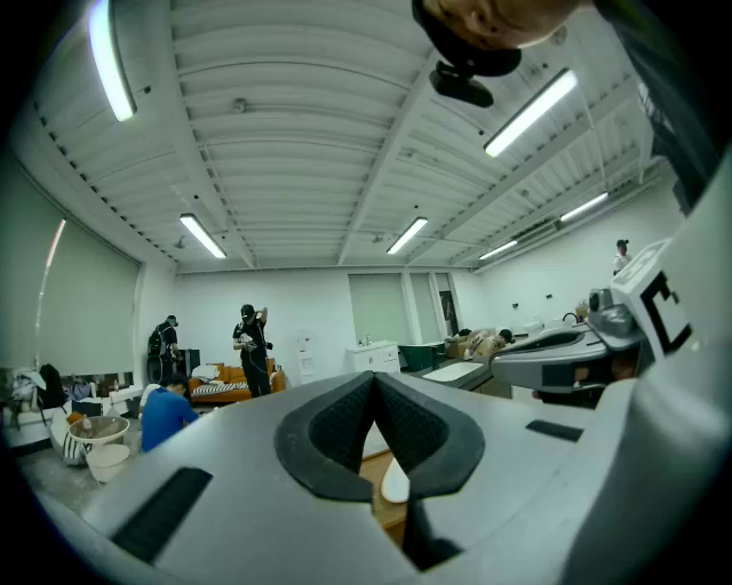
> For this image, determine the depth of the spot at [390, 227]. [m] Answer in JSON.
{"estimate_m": 3.01}
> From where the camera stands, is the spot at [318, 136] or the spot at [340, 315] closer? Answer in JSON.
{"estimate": "spot at [318, 136]"}
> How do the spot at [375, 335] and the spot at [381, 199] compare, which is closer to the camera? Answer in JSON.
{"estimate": "spot at [381, 199]"}
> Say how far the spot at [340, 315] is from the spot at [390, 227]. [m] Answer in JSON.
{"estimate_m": 2.10}
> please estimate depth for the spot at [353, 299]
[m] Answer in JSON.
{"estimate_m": 4.00}
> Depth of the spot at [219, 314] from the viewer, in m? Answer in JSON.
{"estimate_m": 2.83}
